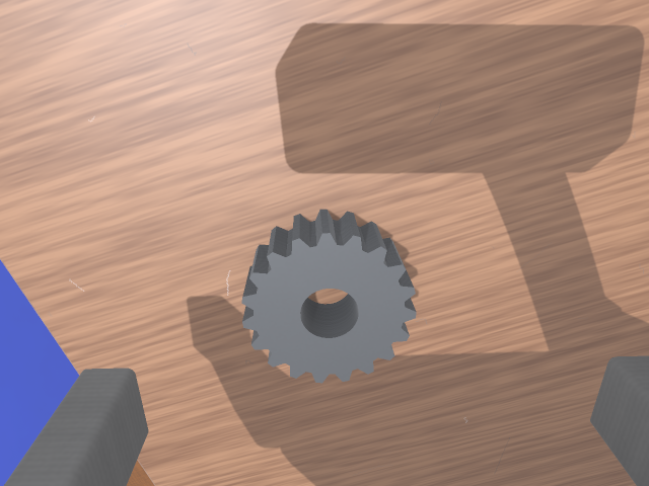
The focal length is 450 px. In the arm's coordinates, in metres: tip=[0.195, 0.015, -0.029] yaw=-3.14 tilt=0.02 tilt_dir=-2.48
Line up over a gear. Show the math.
Gear: at (338, 323)
Going straight down, the gripper lands at: (358, 323)
Error right in the image ≈ -0.005 m
Error up in the image ≈ -0.004 m
Image right, in the arm's axes = (cos(yaw), sin(yaw)) = (cos(-3.14), sin(-3.14)) = (-1.000, -0.002)
Image up, in the arm's axes = (-sin(yaw), cos(yaw)) = (0.002, -1.000)
Move = error right * image right + error up * image up = -0.005 * (-1.000, -0.002) + (-0.004) * (0.002, -1.000) = (0.005, 0.004) m
New position = tip + move = (0.195, 0.015) + (0.005, 0.004) = (0.200, 0.019) m
Distance to move = sqrt(0.005^2 + 0.004^2) = 0.006 m
Lined up before moving (within 0.02 m)? 0.006 < 0.02, so yes
